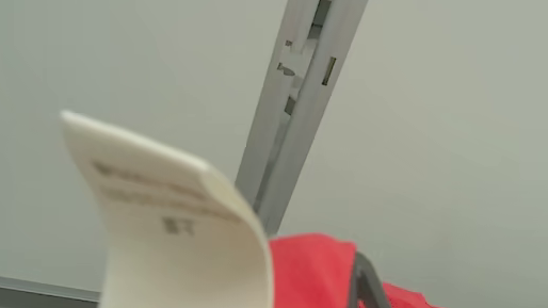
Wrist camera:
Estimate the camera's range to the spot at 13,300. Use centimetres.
80.0
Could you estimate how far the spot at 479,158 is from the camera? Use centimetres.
72.8
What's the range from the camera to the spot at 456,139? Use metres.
0.712
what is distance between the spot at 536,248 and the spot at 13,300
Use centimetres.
82.3
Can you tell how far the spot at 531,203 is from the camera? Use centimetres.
76.8
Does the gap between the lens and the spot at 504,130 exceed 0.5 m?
yes
